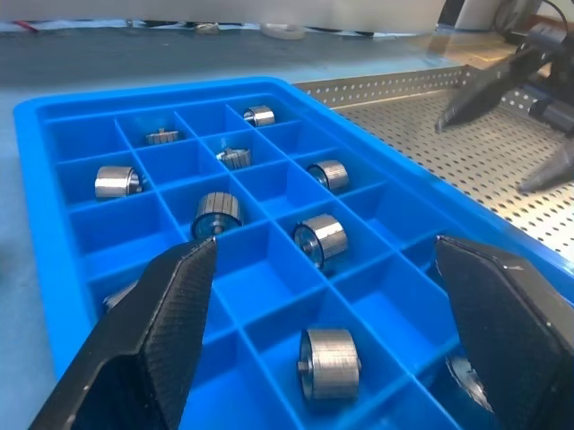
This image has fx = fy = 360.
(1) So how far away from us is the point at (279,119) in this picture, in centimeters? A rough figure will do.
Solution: 35 centimeters
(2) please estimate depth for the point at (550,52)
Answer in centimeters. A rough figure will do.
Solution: 20 centimeters
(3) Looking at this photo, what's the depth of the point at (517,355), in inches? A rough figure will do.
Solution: 3 inches
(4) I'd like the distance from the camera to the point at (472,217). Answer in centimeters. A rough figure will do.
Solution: 22 centimeters
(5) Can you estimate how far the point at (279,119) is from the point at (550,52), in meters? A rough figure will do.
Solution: 0.22 meters
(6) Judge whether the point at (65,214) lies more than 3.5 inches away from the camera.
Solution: yes
